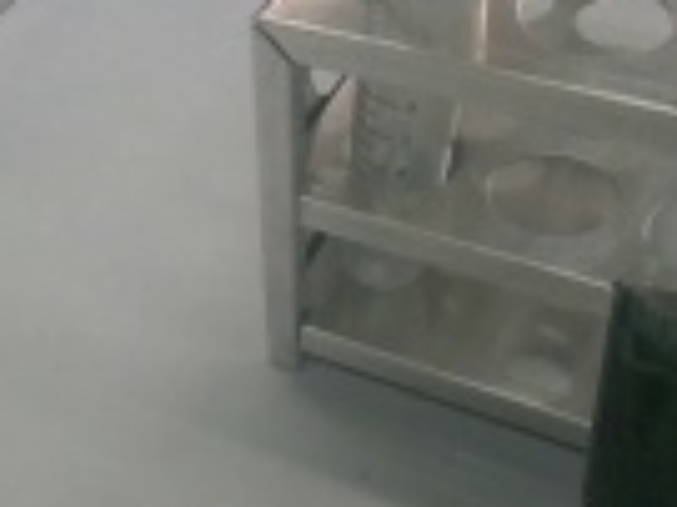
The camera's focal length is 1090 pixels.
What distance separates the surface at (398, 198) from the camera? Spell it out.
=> One hundred sixty-seven millimetres
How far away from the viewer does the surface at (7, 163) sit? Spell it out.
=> Two hundred forty-one millimetres
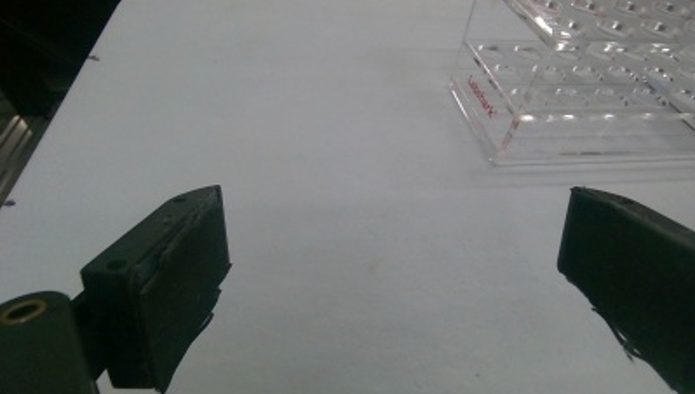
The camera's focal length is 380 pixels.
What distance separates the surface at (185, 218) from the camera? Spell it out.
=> Seventy-six millimetres
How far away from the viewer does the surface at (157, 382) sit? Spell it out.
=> Sixty-four millimetres
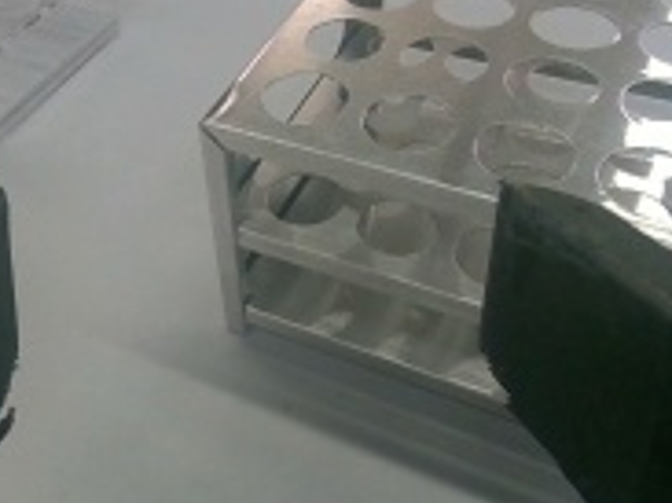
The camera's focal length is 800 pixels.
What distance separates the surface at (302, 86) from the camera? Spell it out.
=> One hundred eighty-six millimetres
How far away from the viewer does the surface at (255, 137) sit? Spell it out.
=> One hundred sixty-eight millimetres
